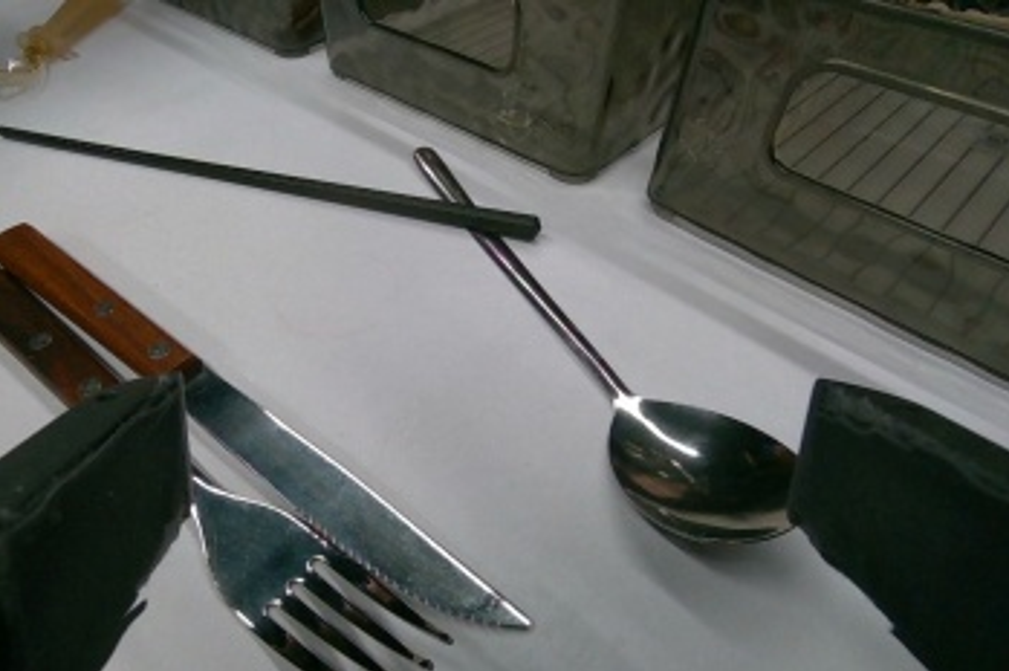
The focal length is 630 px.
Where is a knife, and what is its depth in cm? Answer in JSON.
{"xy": [342, 507], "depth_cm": 14.7}
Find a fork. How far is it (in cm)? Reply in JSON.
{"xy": [273, 562], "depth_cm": 13.8}
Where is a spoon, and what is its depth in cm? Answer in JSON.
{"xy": [703, 469], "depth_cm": 14.0}
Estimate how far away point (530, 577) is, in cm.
13.5
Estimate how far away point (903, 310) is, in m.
0.173
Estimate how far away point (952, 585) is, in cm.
6.3
